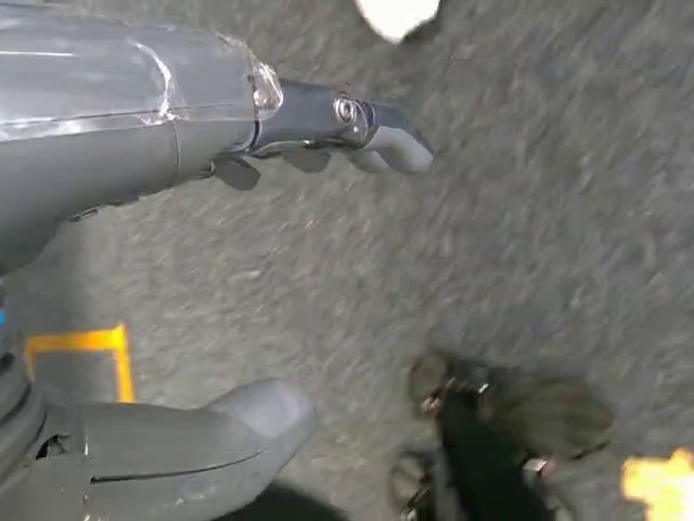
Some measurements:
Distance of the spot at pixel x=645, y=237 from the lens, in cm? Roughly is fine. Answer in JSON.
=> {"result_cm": 39}
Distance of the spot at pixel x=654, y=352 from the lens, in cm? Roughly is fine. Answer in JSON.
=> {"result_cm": 39}
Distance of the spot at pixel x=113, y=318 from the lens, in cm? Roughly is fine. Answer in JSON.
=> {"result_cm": 74}
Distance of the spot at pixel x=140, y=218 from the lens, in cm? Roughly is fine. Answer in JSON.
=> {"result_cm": 69}
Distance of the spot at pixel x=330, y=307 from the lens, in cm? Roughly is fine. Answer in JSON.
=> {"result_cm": 54}
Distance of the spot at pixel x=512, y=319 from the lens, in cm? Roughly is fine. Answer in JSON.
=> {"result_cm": 44}
